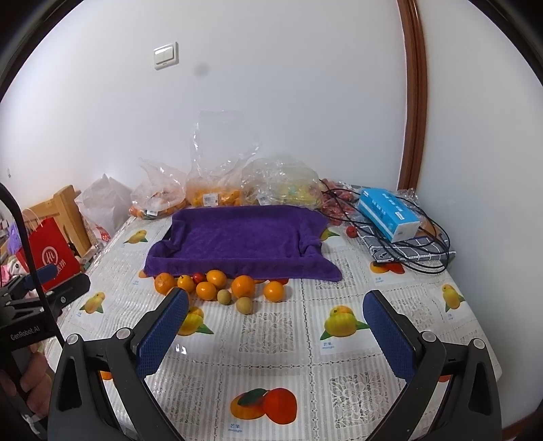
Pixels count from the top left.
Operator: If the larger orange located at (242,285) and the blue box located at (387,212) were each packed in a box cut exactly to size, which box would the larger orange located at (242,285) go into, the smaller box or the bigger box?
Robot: the smaller box
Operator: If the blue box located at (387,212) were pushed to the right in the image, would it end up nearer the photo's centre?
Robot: no
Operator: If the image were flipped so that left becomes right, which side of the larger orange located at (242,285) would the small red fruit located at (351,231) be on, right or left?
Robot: left
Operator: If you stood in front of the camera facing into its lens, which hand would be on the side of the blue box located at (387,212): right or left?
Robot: left
